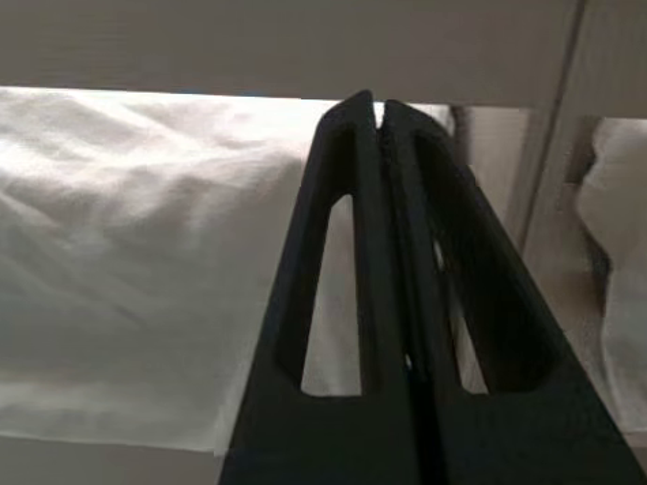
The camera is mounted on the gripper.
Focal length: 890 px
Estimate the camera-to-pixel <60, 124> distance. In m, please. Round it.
0.83

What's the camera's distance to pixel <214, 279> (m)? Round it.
0.81

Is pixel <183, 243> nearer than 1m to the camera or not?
Yes

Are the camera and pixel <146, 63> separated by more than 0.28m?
Yes

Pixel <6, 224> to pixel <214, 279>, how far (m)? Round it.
0.20

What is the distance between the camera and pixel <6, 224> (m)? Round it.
0.82

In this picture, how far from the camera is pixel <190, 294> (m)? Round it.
0.82

